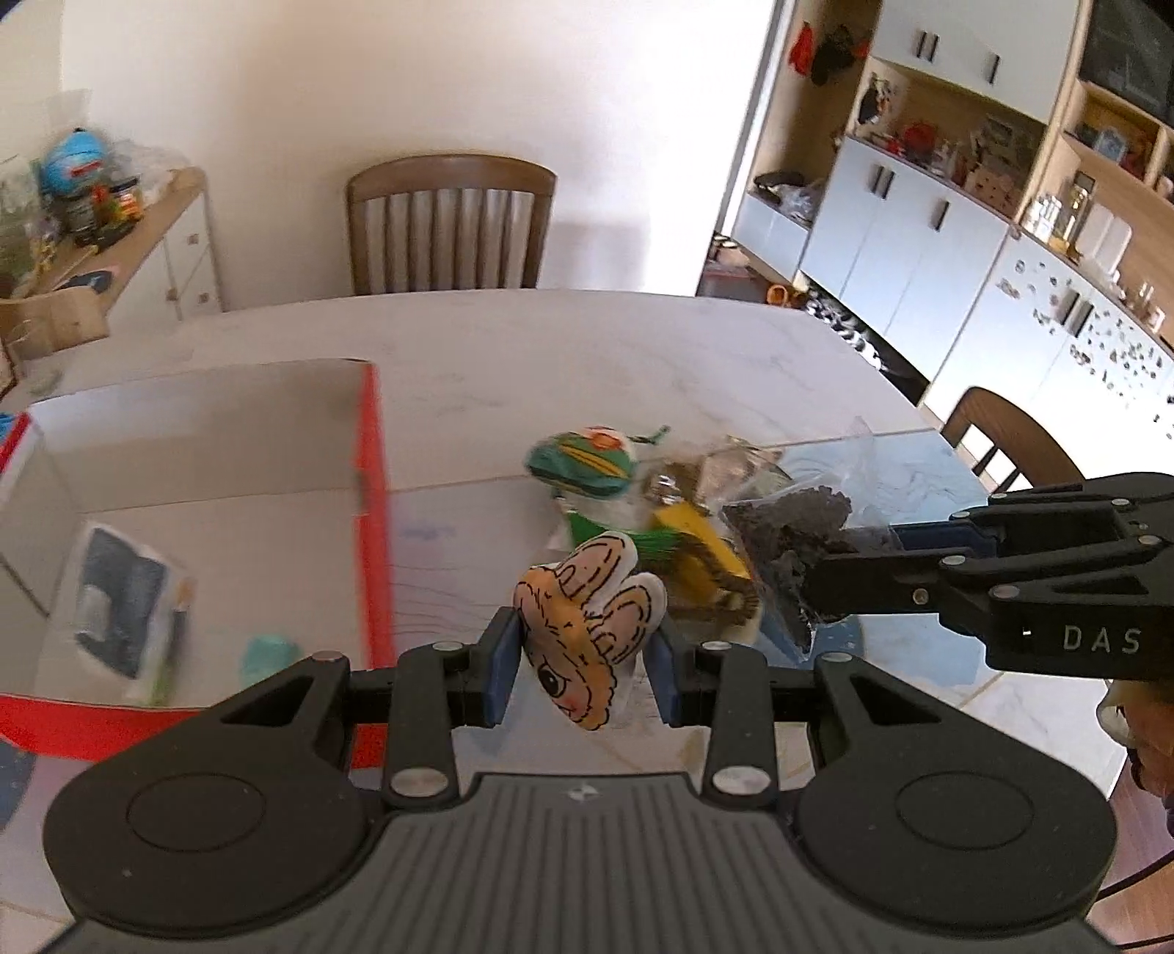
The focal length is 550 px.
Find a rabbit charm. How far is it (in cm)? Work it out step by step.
Position in the image: (588, 624)
Endpoints: (531, 666), (667, 598)
Size in pixels = √((667 − 531)² + (666 − 598)²) = 152 px
Physical size ≈ 3.8 cm
Distance = focal length × physical size / size in pixels = 550 × 3.8 / 152 = 13.8 cm
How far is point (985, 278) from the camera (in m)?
1.58
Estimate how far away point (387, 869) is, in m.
0.04
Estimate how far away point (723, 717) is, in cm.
7.6
